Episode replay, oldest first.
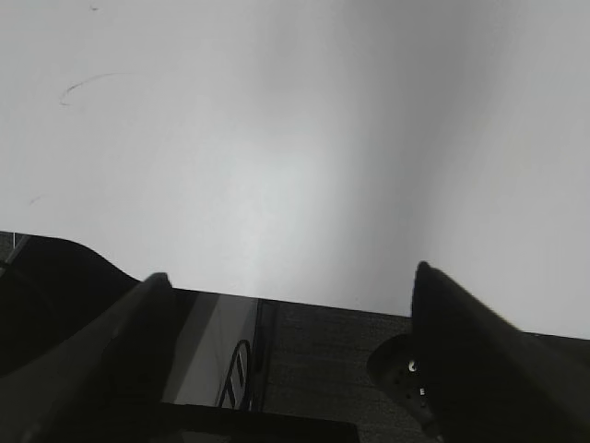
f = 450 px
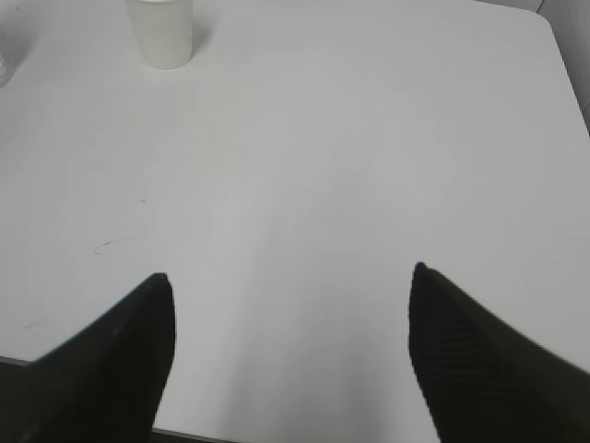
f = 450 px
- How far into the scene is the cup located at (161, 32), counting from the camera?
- 44.8 centimeters
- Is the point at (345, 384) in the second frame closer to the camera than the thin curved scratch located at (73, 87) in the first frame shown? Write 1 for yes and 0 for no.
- 0
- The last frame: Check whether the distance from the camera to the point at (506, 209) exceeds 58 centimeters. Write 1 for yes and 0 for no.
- 0
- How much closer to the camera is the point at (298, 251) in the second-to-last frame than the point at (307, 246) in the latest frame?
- 8.8 centimeters
